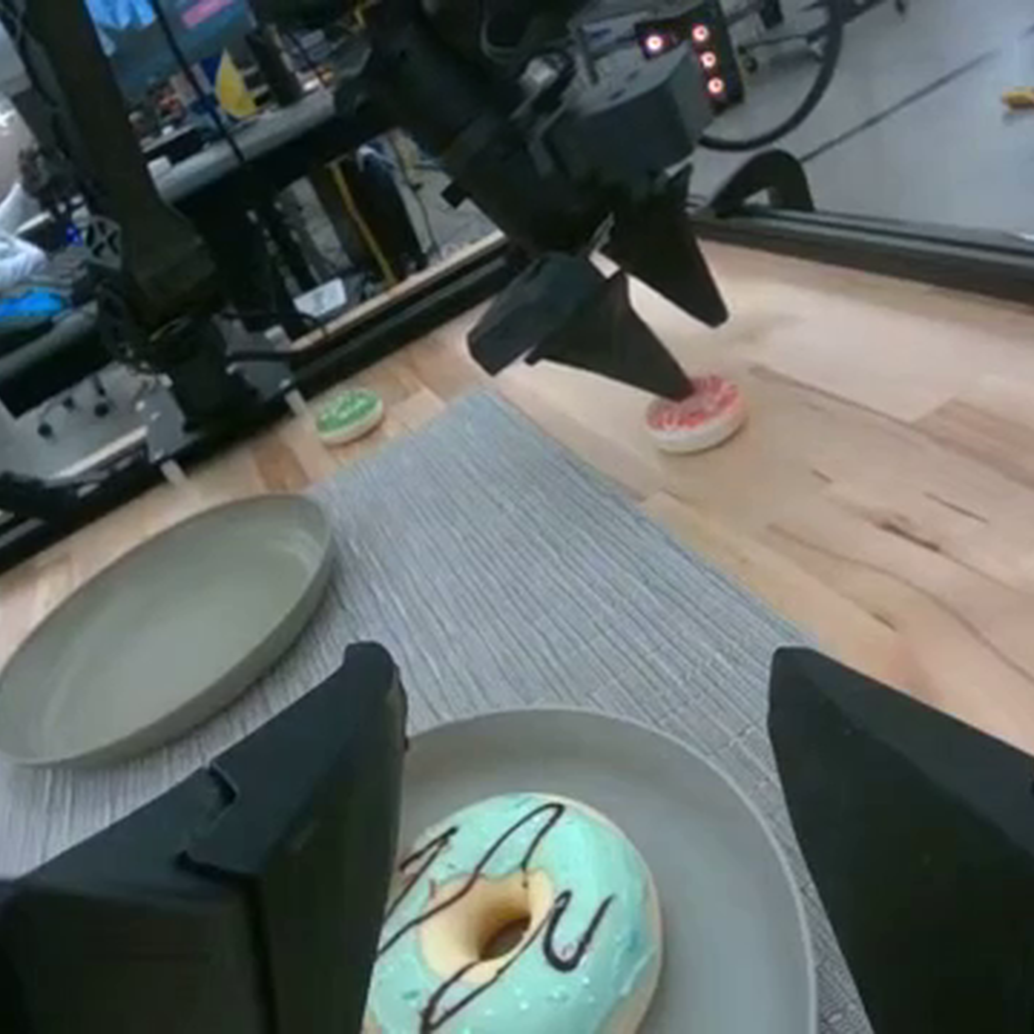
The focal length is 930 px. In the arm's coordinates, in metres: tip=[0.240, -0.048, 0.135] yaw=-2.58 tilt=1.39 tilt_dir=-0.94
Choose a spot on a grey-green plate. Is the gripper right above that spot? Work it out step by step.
Grey-green plate: at (173, 627)
Where the gripper would land: below the image
Gap right in the image: about -0.255 m
Gap up in the image: about 0.307 m
Image right, in the arm's axes = (cos(yaw), sin(yaw)) = (cos(-2.58), sin(-2.58)) = (-0.846, -0.533)
Image up, in the arm's axes = (-sin(yaw), cos(yaw)) = (0.533, -0.846)
Move = gap right * image right + gap up * image up = -0.255 * (-0.846, -0.533) + 0.307 * (0.533, -0.846) = (0.379, -0.124) m
Target = tip + move = (0.240, -0.048) + (0.379, -0.124) = (0.619, -0.172) m
Distance to move = sqrt(0.379^2 + (-0.124)^2) = 0.399 m
Lined up (within 0.02 m)? 0.399 >= 0.02, so no
